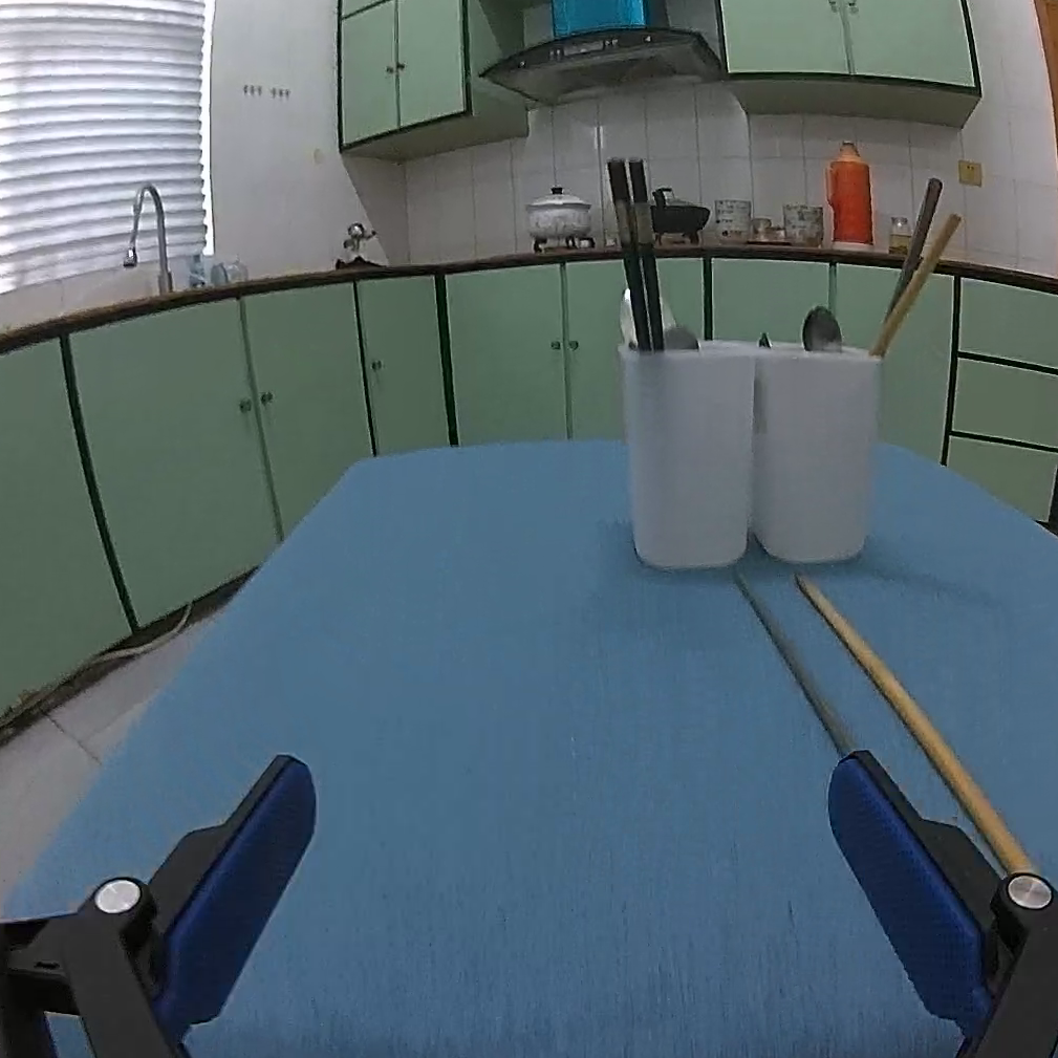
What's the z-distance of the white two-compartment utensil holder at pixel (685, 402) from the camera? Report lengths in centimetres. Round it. around 32 cm
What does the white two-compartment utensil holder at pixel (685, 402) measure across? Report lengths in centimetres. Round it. around 7 cm
